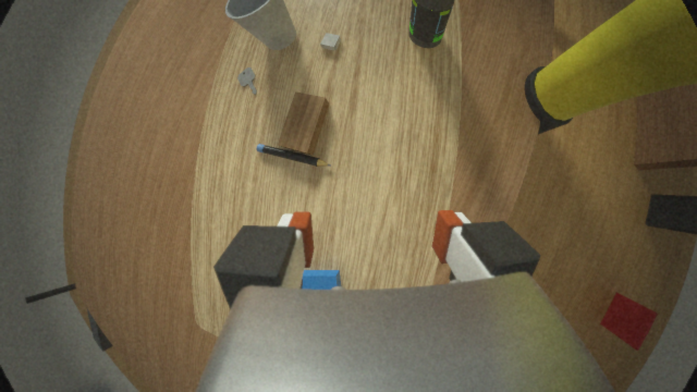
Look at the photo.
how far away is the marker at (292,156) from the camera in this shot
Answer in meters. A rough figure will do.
0.29 metres
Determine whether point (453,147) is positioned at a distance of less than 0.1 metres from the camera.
No
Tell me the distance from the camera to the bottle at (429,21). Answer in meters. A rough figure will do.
0.21 metres
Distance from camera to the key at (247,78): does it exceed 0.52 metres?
No
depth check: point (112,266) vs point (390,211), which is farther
Point (112,266)
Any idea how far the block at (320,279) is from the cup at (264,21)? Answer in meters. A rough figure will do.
0.32 metres
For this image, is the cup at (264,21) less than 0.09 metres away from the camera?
No
